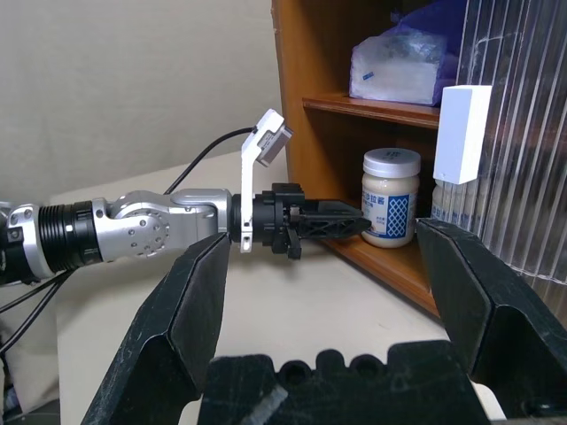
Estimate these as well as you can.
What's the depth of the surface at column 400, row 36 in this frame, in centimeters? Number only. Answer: 28.4
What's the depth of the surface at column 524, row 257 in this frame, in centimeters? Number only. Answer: 20.9
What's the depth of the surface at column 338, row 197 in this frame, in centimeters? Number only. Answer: 44.1
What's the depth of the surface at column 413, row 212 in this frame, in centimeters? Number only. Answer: 33.8
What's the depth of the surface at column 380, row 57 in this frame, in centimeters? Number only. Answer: 30.3
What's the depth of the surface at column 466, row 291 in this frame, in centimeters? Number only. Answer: 7.5
